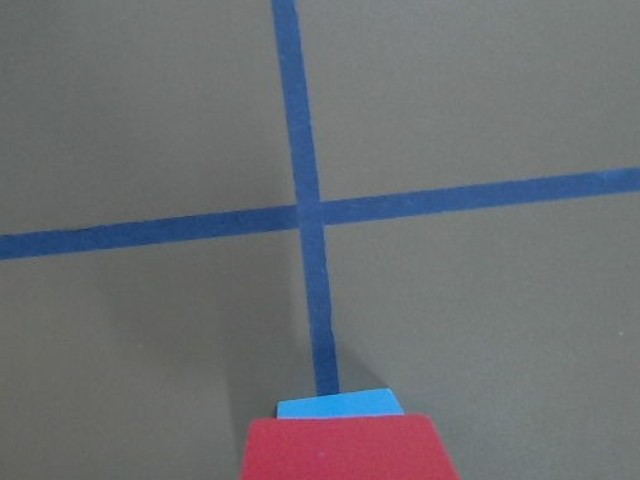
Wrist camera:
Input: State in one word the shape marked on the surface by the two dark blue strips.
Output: Cross
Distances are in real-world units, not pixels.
Input: Judging from the image, how far is the spot at pixel <158, 212> from the spot at pixel <588, 362>?
Output: roughly 0.195 meters
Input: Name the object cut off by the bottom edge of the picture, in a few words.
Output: a red block
Input: Now find how far the light blue block located at <338, 404> is from the spot at pixel <186, 287>.
Output: roughly 0.080 meters
Input: I want to know how far the red rectangular block located at <349, 474> is from the brown tabletop located at <86, 73>.
Output: roughly 0.186 meters
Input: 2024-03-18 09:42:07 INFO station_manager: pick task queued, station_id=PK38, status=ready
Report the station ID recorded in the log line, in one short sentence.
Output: The station ID is PK38.
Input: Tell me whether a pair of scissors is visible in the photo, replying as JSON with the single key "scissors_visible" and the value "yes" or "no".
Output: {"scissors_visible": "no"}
